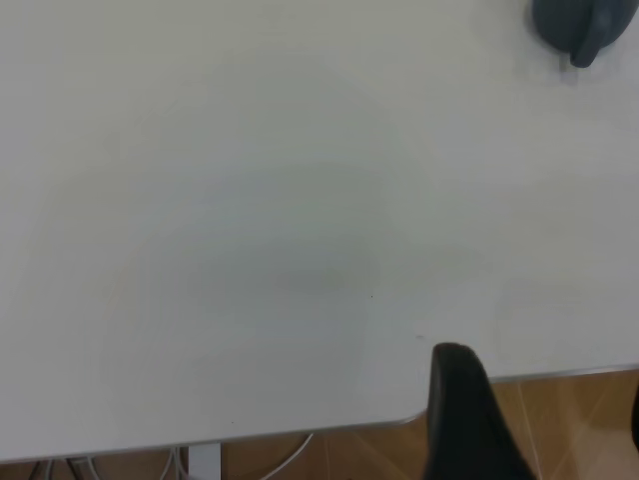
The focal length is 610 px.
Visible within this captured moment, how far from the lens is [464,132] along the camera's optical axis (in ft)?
1.801

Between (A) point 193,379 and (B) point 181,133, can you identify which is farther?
(B) point 181,133

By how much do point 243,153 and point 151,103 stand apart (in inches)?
3.97

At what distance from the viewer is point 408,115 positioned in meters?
0.556

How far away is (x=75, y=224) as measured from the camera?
50.8 cm

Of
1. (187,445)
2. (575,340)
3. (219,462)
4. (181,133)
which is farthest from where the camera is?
(219,462)

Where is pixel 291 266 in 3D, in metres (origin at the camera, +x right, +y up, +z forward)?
(-0.029, -0.016, 0.494)

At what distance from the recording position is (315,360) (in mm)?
462

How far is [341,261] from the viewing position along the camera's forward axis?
1.627 feet

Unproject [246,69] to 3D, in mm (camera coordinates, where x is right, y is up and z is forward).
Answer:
(-75, 167, 576)

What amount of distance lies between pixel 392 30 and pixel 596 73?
0.639 feet

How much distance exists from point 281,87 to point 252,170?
92 mm

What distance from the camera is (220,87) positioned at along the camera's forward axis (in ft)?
1.863

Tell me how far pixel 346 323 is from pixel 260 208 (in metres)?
0.124

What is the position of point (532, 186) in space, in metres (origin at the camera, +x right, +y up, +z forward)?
(0.176, 0.052, 0.526)

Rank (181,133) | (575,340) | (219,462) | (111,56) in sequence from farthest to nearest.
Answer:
(219,462) > (111,56) > (181,133) > (575,340)

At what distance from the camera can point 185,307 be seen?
0.479 metres

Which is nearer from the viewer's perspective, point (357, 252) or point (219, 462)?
point (357, 252)

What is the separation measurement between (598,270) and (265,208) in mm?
275

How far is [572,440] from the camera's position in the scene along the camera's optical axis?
1.350m

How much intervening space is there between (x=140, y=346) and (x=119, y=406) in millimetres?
45

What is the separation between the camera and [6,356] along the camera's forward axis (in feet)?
1.517
